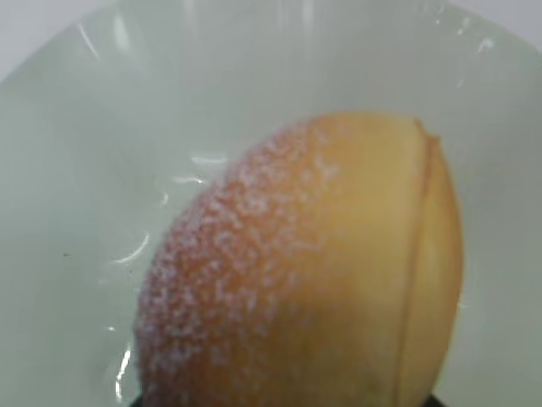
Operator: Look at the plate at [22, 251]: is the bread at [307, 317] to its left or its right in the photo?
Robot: right
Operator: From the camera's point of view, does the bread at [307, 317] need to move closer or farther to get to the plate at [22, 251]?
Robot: farther
